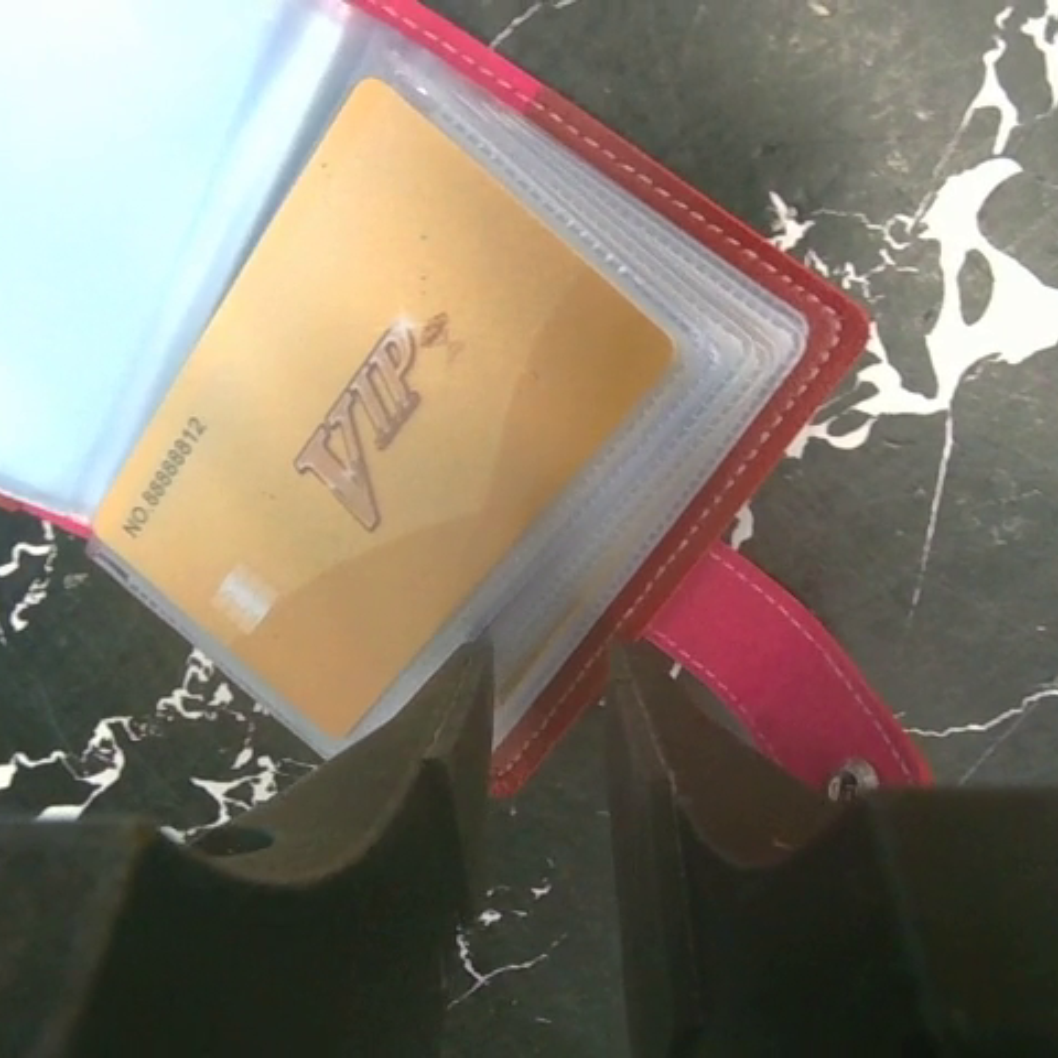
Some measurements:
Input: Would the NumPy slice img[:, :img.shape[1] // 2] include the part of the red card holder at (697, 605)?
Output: no
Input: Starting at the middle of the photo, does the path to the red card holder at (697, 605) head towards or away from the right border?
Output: towards
